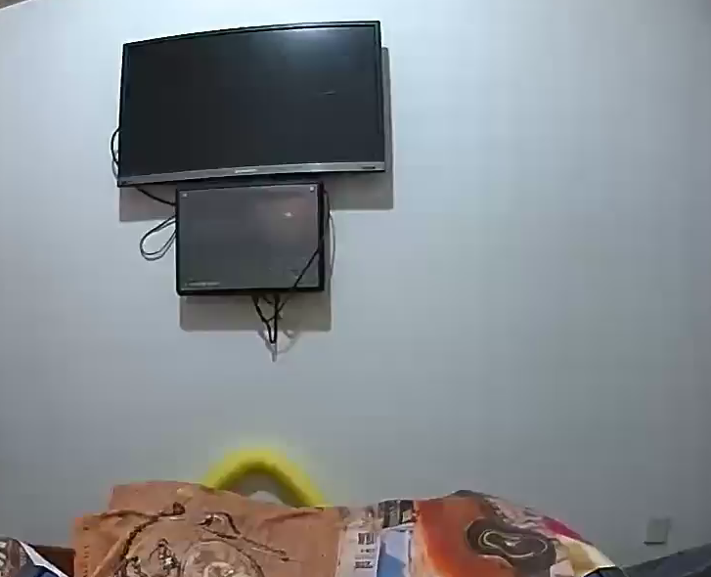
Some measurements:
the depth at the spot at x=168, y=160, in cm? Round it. roughly 158 centimetres
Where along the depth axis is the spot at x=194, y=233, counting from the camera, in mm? roughly 1573 millimetres
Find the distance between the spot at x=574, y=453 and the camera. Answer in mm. roughly 1618 millimetres
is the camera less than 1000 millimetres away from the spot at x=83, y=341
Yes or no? no
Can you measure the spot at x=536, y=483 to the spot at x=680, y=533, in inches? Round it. roughly 22 inches
